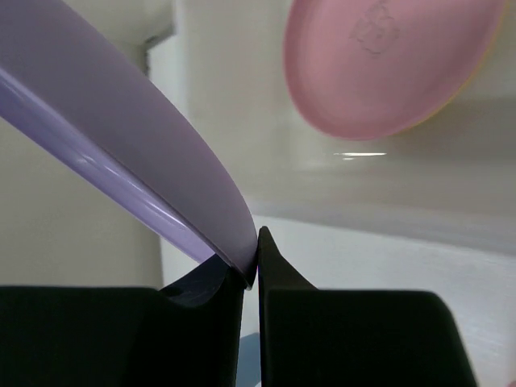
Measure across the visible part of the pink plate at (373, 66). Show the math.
Real size: about 17.4 cm
Edge pixels: (285, 70), (475, 70)
Size in pixels = 475 - 285 = 190 px
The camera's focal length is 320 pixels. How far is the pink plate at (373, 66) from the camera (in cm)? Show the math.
Distance = focal length * real size / size in pixels = 320 * 17.4 / 190 = 29.3 cm
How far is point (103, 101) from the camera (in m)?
0.068
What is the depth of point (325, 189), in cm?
37.0
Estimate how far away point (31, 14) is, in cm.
6.3
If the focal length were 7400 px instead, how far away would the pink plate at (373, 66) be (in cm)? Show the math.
Distance = focal length * real size / size in pixels = 7400 * 17.4 / 190 = 677.7 cm
